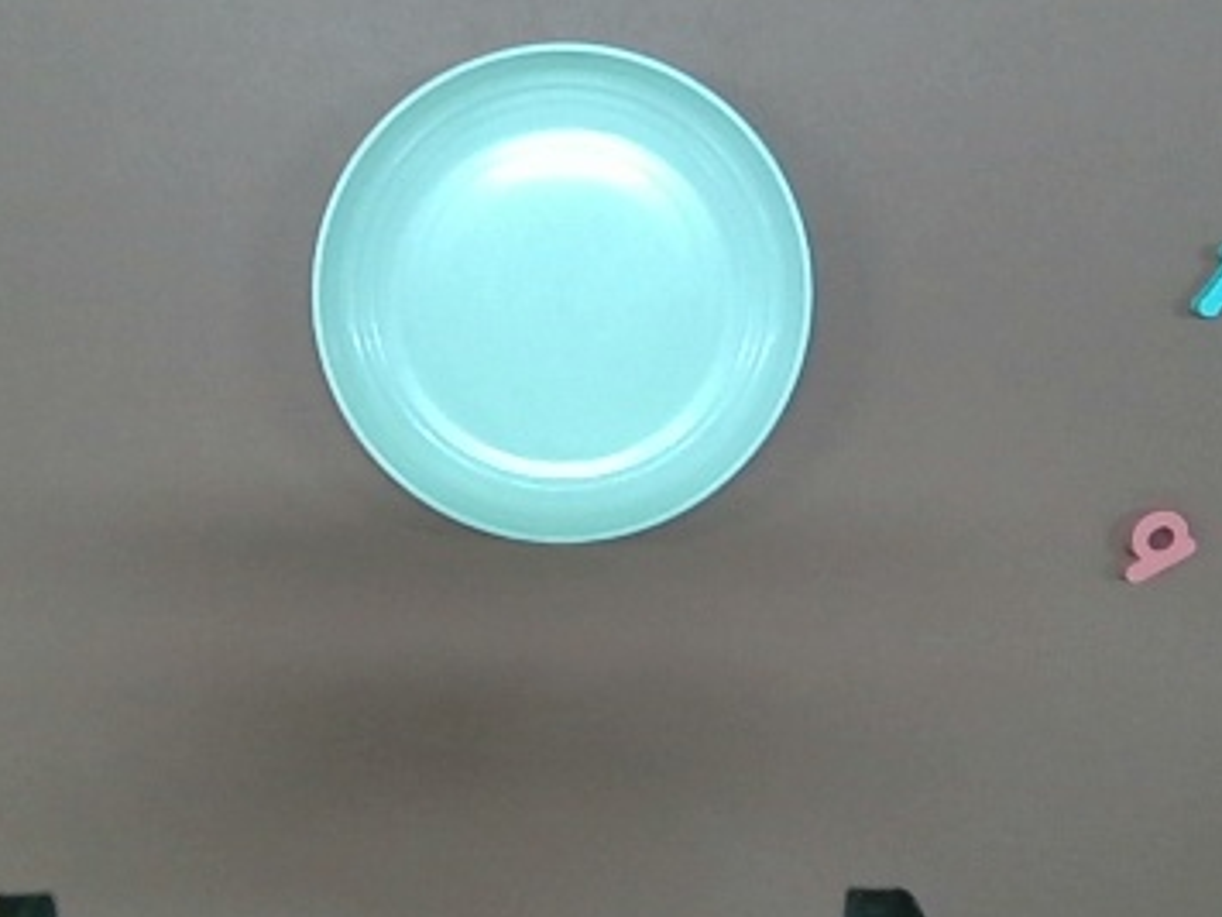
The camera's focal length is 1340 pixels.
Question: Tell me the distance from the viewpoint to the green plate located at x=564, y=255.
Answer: Estimated at 54.4 cm.

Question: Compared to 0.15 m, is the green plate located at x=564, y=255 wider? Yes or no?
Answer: Yes.

